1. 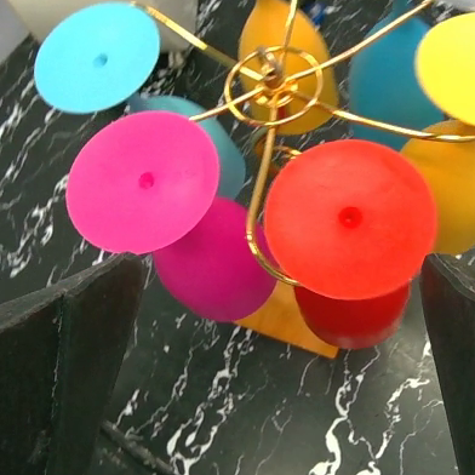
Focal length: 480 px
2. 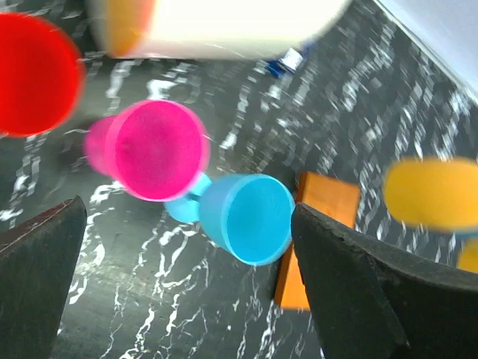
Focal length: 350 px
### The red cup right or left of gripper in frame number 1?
Right

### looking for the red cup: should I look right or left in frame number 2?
Left

